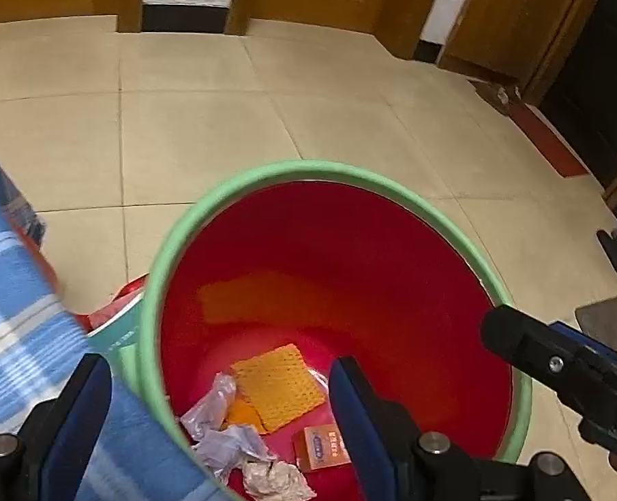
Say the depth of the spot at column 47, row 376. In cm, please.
13.7cm.

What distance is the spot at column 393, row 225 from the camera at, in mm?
318mm.

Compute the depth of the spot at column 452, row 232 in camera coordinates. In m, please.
0.296m.

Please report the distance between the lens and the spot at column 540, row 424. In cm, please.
88.0cm.

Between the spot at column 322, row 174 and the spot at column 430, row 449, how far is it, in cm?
23.0cm.

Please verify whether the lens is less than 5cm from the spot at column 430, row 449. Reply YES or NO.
NO.

